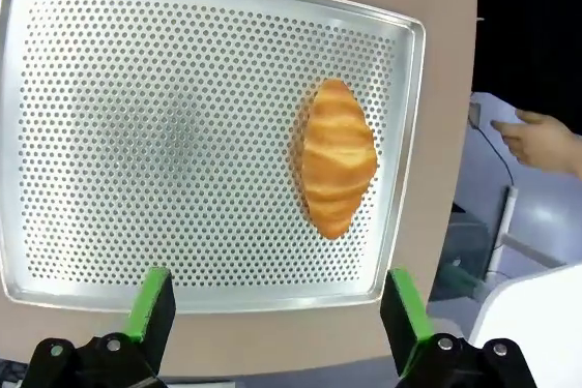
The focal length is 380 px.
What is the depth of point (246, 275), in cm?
36.1
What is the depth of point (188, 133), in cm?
31.7
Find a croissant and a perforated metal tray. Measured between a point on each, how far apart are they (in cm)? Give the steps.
Croissant: pixel (340, 159), depth ≈ 30.7 cm
Perforated metal tray: pixel (150, 92), depth ≈ 30.3 cm
Offset in the image plane ≈ 17.0 cm
Depth offset = 30.7 − 30.3 = 0.4 cm
Total distance = √(offset in the image plane² + depth offset²) = √(17.0² + 0.4²) = 17.0 cm
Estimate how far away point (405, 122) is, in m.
0.37
